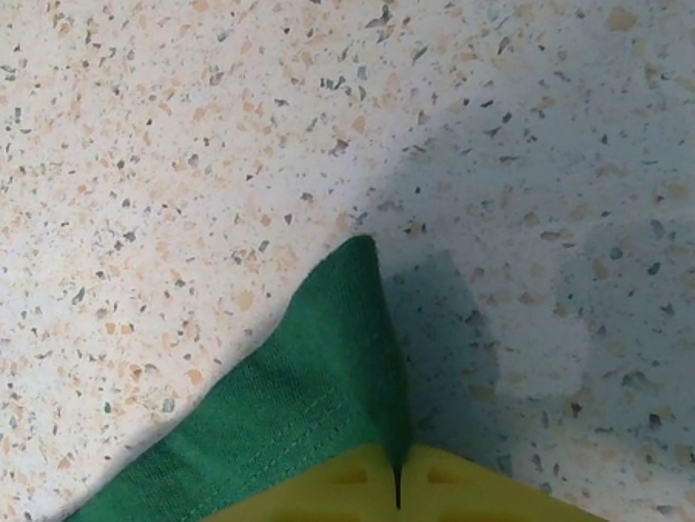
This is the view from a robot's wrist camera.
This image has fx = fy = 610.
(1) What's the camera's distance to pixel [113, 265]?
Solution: 14.4 cm
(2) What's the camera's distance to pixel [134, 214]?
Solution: 14.2 cm
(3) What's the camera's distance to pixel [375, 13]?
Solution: 11.8 cm
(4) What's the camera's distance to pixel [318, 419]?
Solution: 11.6 cm
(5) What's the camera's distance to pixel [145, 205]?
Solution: 14.1 cm
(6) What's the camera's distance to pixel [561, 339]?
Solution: 10.1 cm
